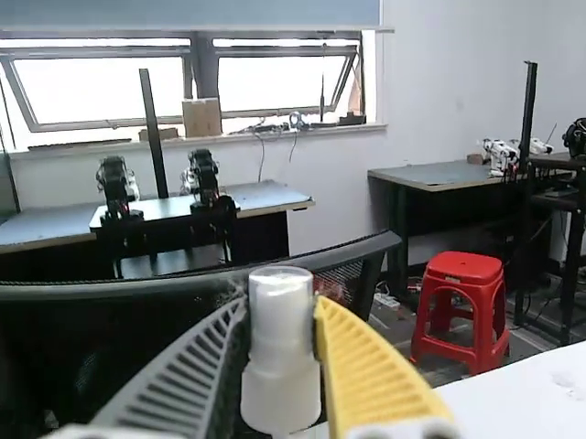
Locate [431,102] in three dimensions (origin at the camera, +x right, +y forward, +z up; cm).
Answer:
(77.0, 232.2, 66.1)

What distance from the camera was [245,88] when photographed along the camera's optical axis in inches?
81.54

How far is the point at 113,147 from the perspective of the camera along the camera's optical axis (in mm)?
1901

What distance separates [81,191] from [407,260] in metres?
1.711

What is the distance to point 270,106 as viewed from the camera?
213.7 cm

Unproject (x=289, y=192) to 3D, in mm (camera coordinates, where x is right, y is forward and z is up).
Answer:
(-19, 1745, 120)

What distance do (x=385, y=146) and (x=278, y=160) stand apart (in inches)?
24.37

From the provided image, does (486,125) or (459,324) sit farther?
(486,125)

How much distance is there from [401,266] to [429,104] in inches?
36.30

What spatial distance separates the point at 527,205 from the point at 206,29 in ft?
5.517

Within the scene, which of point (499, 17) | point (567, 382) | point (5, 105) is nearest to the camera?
point (567, 382)

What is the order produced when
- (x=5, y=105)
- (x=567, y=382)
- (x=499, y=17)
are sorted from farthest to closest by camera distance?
(x=499, y=17)
(x=5, y=105)
(x=567, y=382)

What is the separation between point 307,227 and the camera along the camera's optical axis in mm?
2278

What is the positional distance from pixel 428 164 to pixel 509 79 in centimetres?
68.9

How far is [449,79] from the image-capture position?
90.92 inches

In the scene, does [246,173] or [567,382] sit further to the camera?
[246,173]

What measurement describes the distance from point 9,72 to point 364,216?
5.991 ft

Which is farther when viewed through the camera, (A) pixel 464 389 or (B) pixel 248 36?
(B) pixel 248 36

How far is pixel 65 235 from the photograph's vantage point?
4.364 ft

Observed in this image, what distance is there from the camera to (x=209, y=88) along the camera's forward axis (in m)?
1.978

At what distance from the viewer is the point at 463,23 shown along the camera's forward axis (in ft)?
7.341

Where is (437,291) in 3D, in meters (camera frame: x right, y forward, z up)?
(0.603, 1.745, -0.297)

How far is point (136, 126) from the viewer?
1.938 m
